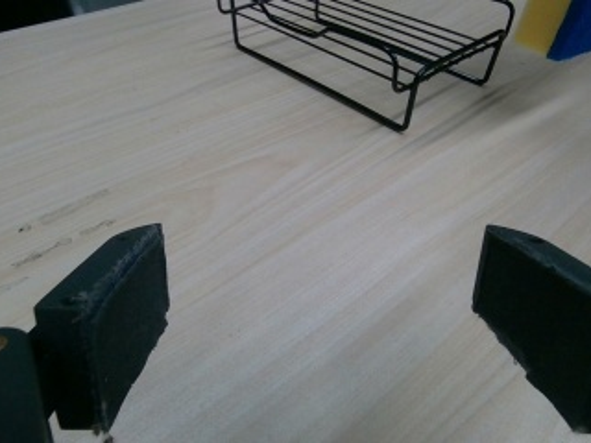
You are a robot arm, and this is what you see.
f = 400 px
Say the depth of point x=235, y=137. Report lengths in cm.
27.8

Say the depth of point x=301, y=196. Report lengths in cm.
23.6

Say the depth of point x=89, y=222. Report lengths in cm.
22.1

Say the depth of point x=87, y=272. Report lengths in cm.
7.5

Say the depth of point x=292, y=233. Report lengths in cm.
21.6

Say the depth of point x=204, y=253. Report lengths in cm.
20.6

